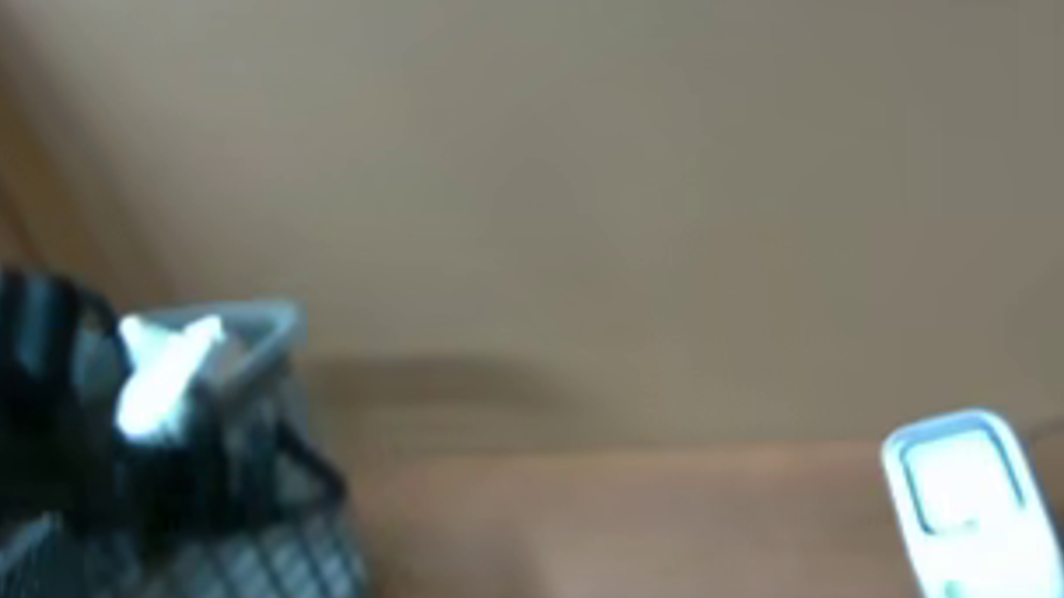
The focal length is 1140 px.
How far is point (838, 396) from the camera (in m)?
0.97
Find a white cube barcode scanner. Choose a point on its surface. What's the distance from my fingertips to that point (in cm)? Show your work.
Where the fingertips would meet: pixel (630, 588), depth ≈ 9.5 cm
White cube barcode scanner: pixel (960, 473), depth ≈ 77.4 cm
Forward = object depth − fingertip depth = 77.4 − 9.5 = 67.9 cm
Right of the fingertips ≈ 22.4 cm
Down from the fingertips ≈ 17.1 cm
Straight-line distance = √(forward² + right² + down²) = √(67.9² + 22.4² + 17.1²) = 73.5 cm
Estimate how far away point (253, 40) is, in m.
1.04
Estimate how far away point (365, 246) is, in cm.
110.7
